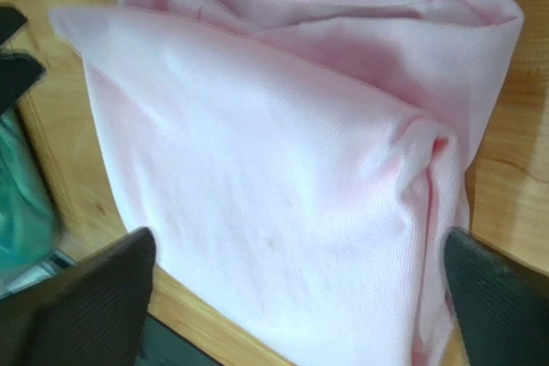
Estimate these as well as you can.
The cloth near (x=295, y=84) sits 2.4 in from the gripper's fingertips.
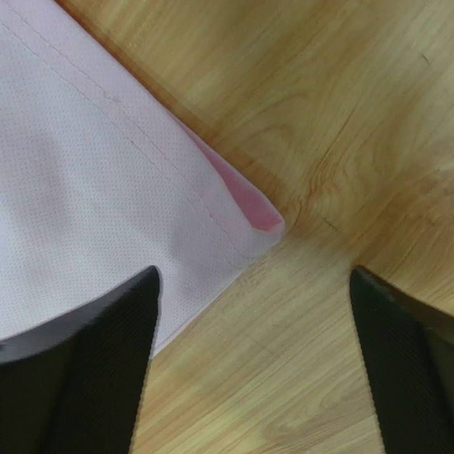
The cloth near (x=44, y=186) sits 3.6 in from the gripper's fingertips.
